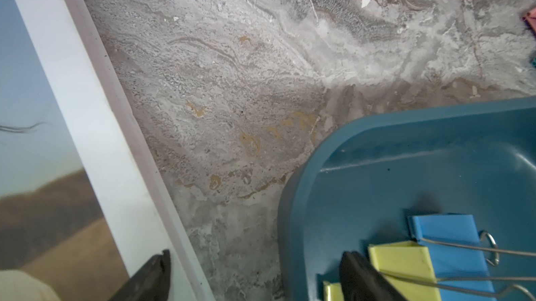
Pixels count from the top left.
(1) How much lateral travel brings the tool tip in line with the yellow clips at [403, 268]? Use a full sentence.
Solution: Seen from the wrist camera, the yellow clips at [403, 268] are offset from the fingertips by 0.085 m right.
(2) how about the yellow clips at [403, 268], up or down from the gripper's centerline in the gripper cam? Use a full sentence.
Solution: In the camera picture, the vertical way to aim at the yellow clips at [403, 268] is down.
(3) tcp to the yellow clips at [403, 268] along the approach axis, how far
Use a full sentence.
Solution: In the gripper's forward direction, the gap from the tips to the yellow clips at [403, 268] measures 0.021 m.
